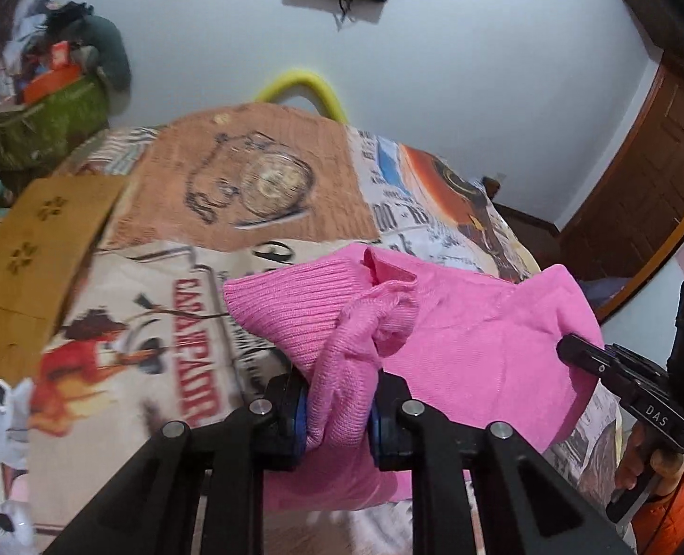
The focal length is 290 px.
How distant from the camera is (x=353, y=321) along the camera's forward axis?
0.315 feet

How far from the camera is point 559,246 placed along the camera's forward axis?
6.004 ft

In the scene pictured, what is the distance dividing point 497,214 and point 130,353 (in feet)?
2.469

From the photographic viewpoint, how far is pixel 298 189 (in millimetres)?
461

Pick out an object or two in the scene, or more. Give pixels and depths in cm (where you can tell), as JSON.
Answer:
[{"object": "wooden door", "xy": [643, 189]}, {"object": "small pink knitted garment", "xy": [469, 334], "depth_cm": 15.4}, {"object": "yellow curved tube", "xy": [302, 77], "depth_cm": 104.2}, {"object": "flat cardboard box", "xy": [30, 259]}]

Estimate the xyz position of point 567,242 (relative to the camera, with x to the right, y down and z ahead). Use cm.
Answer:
(176.4, -28.0, 175.6)

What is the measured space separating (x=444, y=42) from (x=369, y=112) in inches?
20.90

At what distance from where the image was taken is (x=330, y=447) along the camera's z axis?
0.085 meters

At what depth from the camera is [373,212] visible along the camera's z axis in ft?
1.482

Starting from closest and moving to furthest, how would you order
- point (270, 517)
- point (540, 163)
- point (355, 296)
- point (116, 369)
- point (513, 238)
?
1. point (355, 296)
2. point (270, 517)
3. point (116, 369)
4. point (513, 238)
5. point (540, 163)

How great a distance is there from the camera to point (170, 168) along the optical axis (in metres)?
0.430

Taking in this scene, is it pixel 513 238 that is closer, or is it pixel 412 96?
pixel 513 238

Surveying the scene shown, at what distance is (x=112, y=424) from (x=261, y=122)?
0.578 meters

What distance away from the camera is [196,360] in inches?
9.43

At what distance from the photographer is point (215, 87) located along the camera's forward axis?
102.0cm

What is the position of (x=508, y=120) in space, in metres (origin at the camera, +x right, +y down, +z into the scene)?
(0.937, -0.880, 1.254)

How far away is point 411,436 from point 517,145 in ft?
6.148

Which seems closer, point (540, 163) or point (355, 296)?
point (355, 296)
